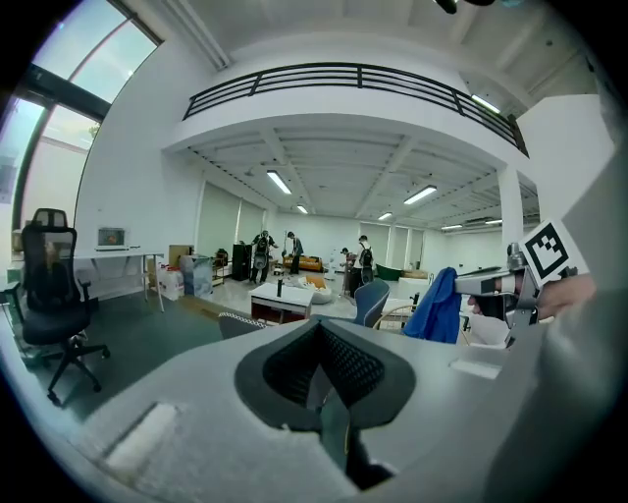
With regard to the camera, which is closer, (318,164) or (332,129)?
(332,129)

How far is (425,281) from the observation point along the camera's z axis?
3.536 meters

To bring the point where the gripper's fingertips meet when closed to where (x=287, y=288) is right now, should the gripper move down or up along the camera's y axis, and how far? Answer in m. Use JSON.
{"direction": "down", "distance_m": 0.394}

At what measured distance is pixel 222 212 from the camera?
3.608 meters

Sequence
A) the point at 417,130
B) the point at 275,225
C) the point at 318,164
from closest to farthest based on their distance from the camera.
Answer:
1. the point at 417,130
2. the point at 318,164
3. the point at 275,225

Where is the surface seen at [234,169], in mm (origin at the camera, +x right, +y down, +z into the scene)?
(-1980, -1914, 3067)

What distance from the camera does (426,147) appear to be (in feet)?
5.329

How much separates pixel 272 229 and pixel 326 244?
7.138 ft

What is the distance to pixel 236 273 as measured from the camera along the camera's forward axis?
3.919 metres

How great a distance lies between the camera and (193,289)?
2.291 meters

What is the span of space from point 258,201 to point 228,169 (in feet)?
6.653

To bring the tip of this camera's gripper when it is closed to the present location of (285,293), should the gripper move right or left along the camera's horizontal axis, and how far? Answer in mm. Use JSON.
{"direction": "left", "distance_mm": 333}

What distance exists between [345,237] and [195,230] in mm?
4527

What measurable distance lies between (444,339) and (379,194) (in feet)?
13.925

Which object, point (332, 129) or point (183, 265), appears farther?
point (183, 265)

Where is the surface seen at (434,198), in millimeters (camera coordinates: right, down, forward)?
(3247, -1383, 3370)

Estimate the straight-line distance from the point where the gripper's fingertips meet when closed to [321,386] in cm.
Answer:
44.5

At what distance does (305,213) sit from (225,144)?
375.2cm

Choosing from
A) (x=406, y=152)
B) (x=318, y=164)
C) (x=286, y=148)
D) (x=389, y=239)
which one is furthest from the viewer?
(x=389, y=239)

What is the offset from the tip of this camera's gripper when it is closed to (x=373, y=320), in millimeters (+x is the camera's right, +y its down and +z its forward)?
(309, 346, 643)

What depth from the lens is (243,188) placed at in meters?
4.157

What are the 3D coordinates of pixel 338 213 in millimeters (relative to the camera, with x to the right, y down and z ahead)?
(750, -1229, 5061)

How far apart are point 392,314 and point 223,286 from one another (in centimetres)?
365.2

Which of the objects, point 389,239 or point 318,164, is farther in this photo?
point 389,239

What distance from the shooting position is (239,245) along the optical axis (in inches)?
152.28

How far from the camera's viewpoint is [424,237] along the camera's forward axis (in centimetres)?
481.9

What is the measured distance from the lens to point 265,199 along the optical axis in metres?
5.503
